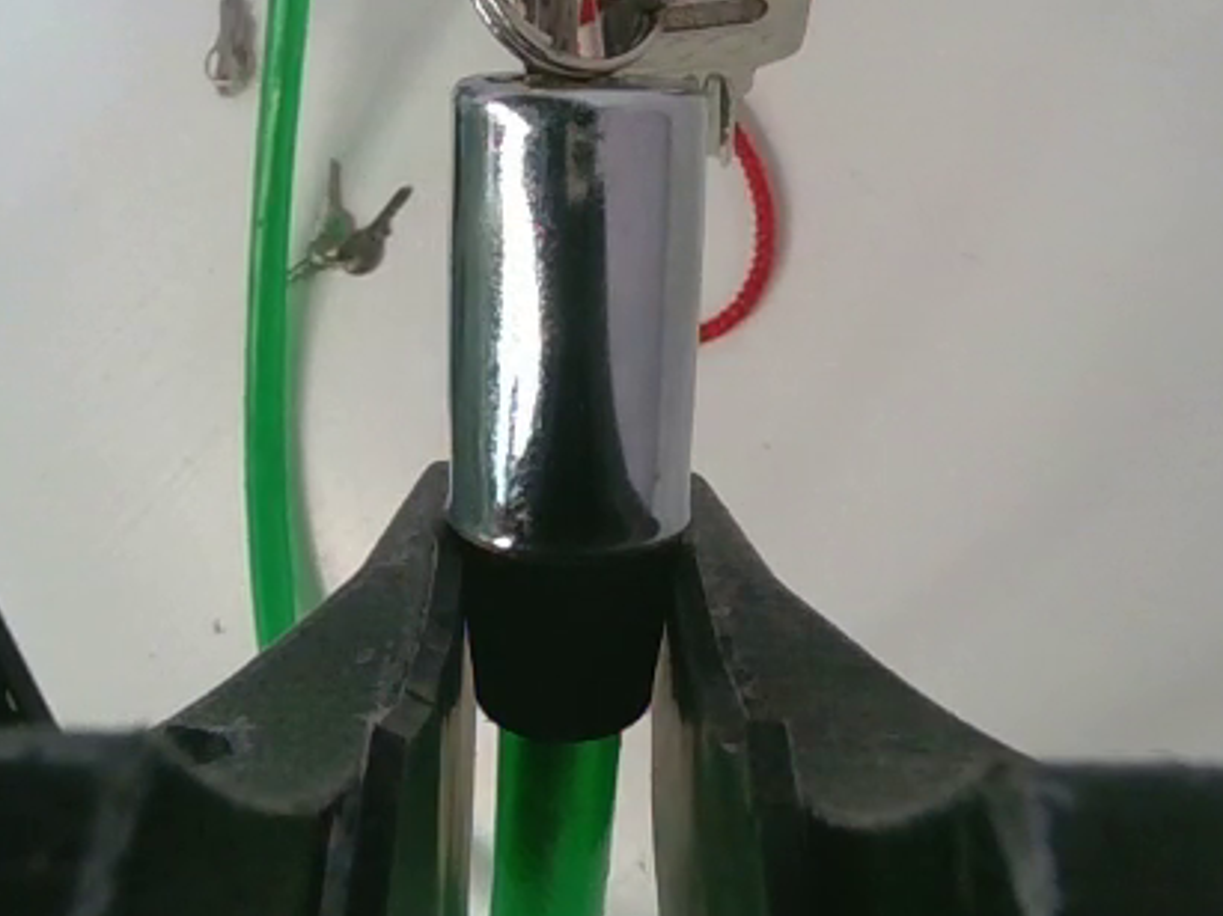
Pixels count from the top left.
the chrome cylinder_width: 0.02 m.
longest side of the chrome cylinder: 0.04 m.
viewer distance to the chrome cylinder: 0.10 m.
